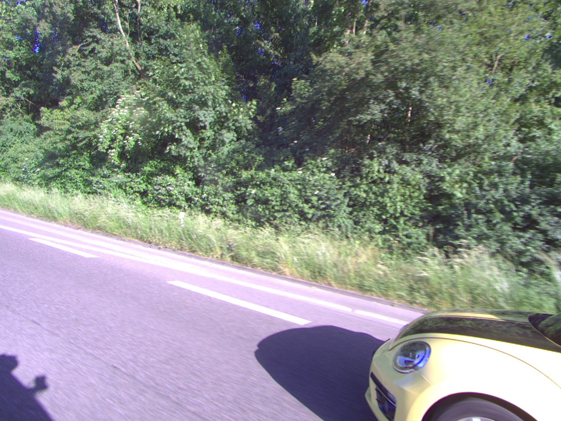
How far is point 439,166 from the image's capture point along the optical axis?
36.6 feet

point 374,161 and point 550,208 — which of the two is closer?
point 550,208

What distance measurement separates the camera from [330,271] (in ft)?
27.9

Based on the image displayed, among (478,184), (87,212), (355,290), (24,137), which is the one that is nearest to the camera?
(355,290)

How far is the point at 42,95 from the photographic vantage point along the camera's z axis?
28.8m

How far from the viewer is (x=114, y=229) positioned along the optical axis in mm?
13033

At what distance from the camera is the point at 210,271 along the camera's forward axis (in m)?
8.55

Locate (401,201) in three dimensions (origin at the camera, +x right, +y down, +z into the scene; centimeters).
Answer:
(380, -26, 1075)

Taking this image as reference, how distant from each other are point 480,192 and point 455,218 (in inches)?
38.0

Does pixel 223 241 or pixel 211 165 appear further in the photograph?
pixel 211 165

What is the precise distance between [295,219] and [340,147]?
3041 mm

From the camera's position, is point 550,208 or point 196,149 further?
point 196,149

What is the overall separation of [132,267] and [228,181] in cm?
633

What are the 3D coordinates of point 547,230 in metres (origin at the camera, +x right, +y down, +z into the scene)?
(6.55, 0.48, 8.30)

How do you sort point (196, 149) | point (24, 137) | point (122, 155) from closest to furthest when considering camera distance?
point (196, 149), point (122, 155), point (24, 137)

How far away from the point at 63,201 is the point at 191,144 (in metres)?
7.56

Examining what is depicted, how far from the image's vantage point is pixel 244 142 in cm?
1475

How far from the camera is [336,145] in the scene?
12422mm

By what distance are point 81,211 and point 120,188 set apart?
11.7ft

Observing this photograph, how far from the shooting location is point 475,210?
9470 mm

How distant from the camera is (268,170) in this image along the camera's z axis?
41.7 ft

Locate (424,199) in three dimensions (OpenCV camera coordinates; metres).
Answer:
(5.05, -0.37, 11.98)

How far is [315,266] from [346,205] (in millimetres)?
3339
